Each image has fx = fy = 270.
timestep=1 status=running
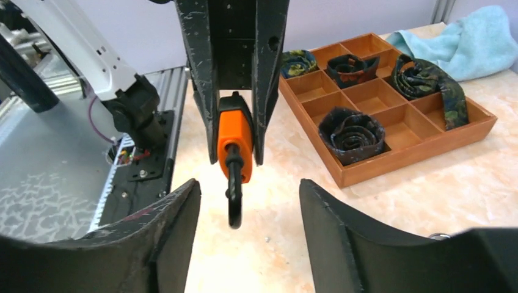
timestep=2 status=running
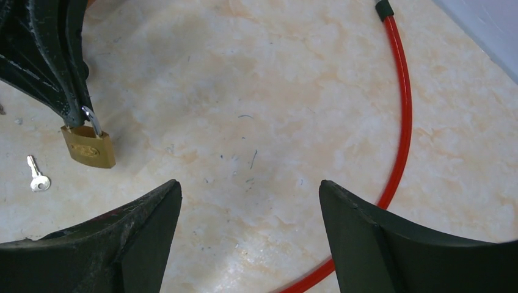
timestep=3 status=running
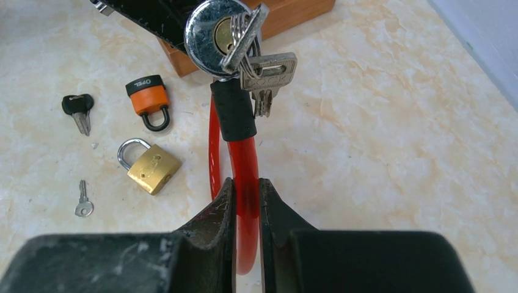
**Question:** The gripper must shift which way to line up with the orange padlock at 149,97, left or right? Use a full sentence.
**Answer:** To reach the orange padlock at 149,97, the hand has to go left.

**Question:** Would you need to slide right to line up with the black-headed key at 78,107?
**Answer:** No.

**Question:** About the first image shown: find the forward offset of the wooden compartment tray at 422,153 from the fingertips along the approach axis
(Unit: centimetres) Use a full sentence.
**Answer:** Looking down the gripper's axis, the fingertips are behind the wooden compartment tray at 422,153 by 17.8 cm.

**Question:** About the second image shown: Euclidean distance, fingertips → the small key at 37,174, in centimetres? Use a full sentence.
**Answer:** From the fingertips, the distance to the small key at 37,174 comes to 28.5 cm.

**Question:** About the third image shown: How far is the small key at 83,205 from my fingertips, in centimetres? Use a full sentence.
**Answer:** The small key at 83,205 is located 25.2 cm from the end effector's fingertips.

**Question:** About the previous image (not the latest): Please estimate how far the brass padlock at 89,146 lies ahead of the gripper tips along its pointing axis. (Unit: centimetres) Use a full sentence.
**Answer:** The axial distance from the jaws to the brass padlock at 89,146 is 9.0 cm.

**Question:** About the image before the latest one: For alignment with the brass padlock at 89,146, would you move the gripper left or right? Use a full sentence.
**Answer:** Aligning the TCP with the brass padlock at 89,146 requires a shift to the left.

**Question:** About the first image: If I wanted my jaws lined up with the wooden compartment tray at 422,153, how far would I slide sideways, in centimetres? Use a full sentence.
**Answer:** The horizontal offset in the image from the tool tip to the wooden compartment tray at 422,153 is 26.1 cm right.

